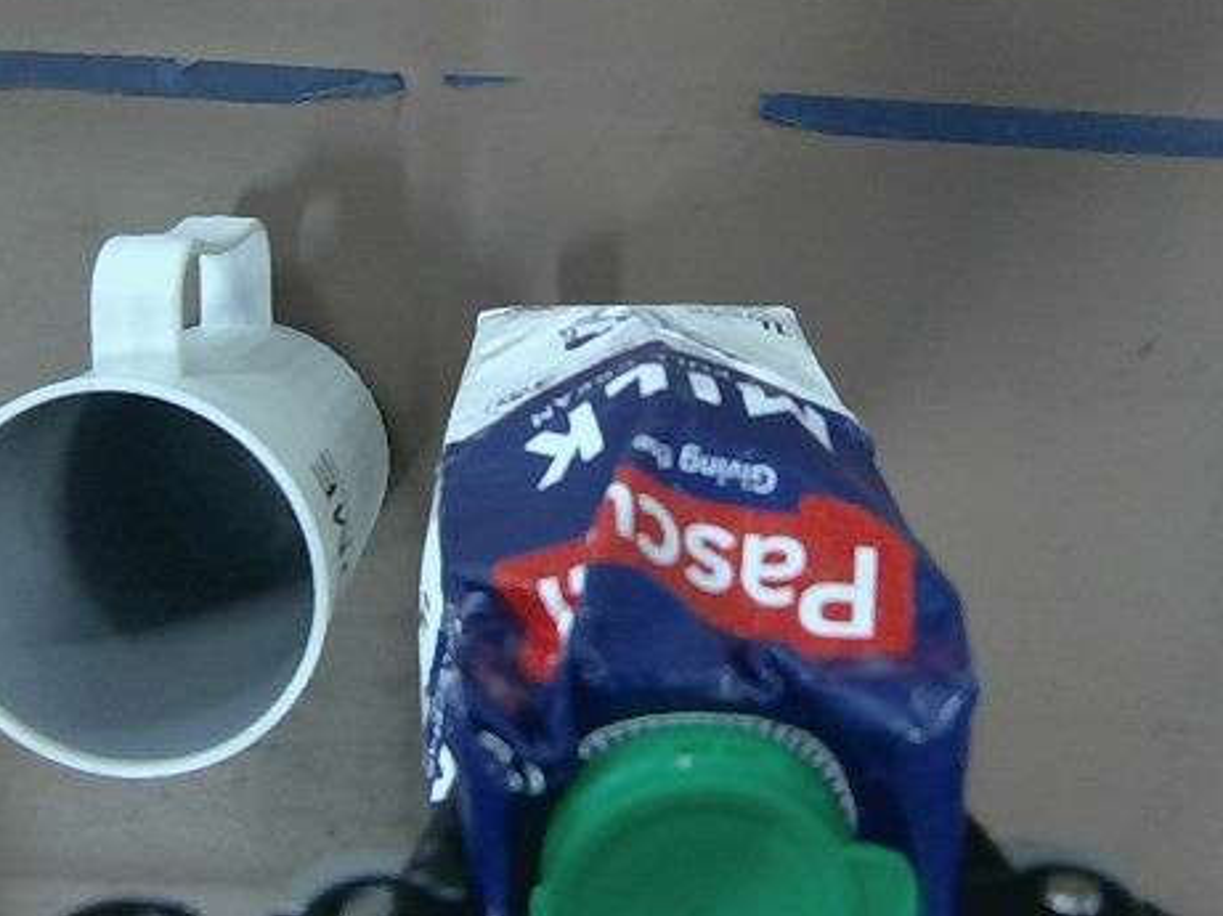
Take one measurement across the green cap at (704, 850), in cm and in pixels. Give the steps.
Physical span ≈ 3.4 cm
Edge pixels: (545, 850), (892, 850)
Apparent span = 892 - 545 = 347 px
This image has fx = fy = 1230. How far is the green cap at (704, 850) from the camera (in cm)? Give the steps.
Distance = focal length · physical span / apparent span = 1230 · 3.4 / 347 = 12.1 cm
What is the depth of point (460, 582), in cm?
13.3
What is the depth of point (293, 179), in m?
0.319
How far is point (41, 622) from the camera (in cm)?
27.2
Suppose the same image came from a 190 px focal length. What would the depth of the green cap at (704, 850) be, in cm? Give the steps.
Distance = focal length · physical span / apparent span = 190 · 3.4 / 347 = 1.9 cm
